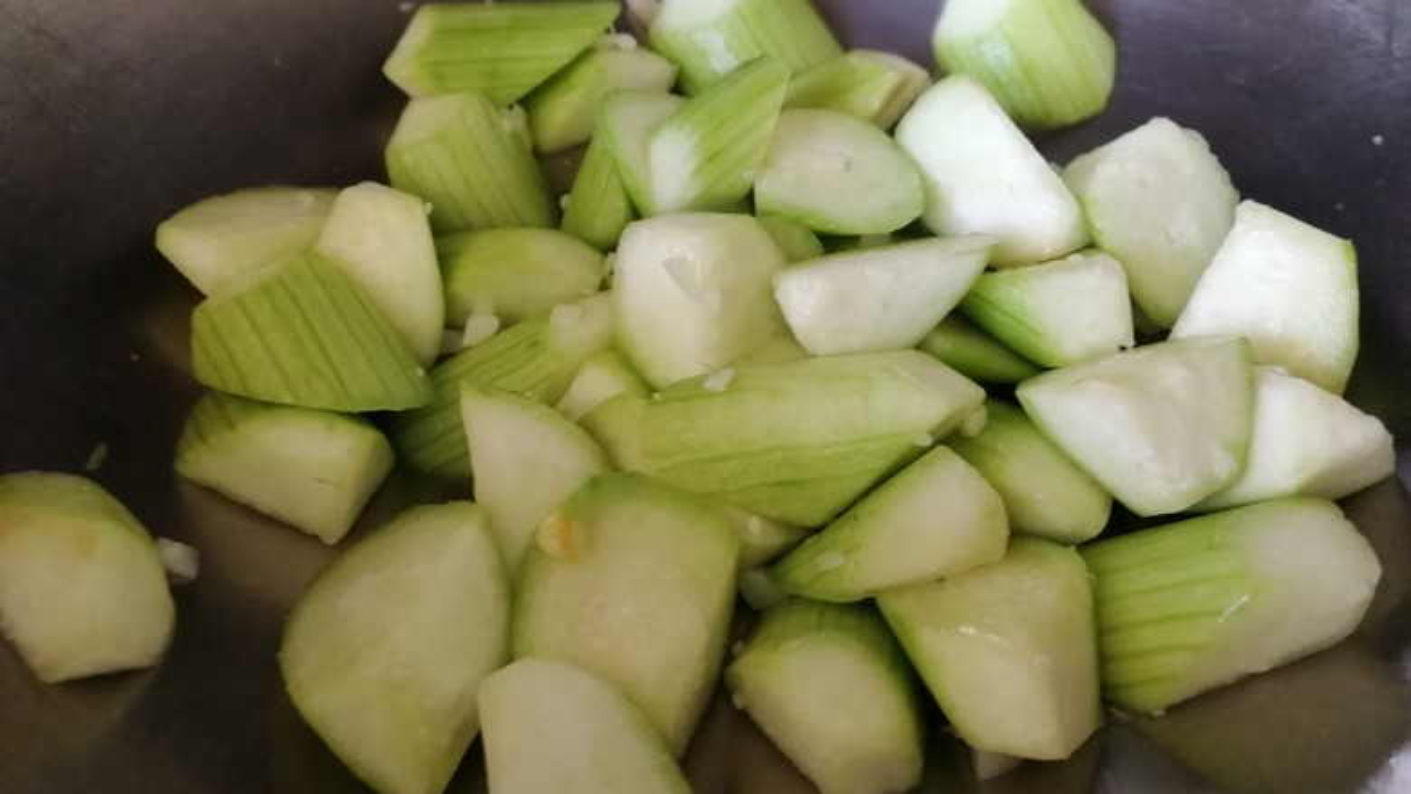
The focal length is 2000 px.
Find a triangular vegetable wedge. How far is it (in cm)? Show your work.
Position in the image: (1153, 420)
Edges: (1033, 420), (1252, 416)
Size in the image = √((1252 − 1033)² + (420 − 416)²) = 219 px
Actual size ≈ 3.6 cm
Distance = focal length × actual size ÷ size in the image = 2000 × 3.6 ÷ 219 = 32.9 cm
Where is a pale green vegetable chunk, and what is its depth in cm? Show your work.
Position in the image: (796, 431)
Edges: (626, 453), (977, 406)
Size in the image = √((977 − 626)² + (453 − 406)²) = 354 px
Actual size ≈ 5.7 cm
Distance = focal length × actual size ÷ size in the image = 2000 × 5.7 ÷ 354 = 32.2 cm
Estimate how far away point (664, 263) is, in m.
0.342
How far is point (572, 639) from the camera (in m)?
0.313
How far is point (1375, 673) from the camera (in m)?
0.322
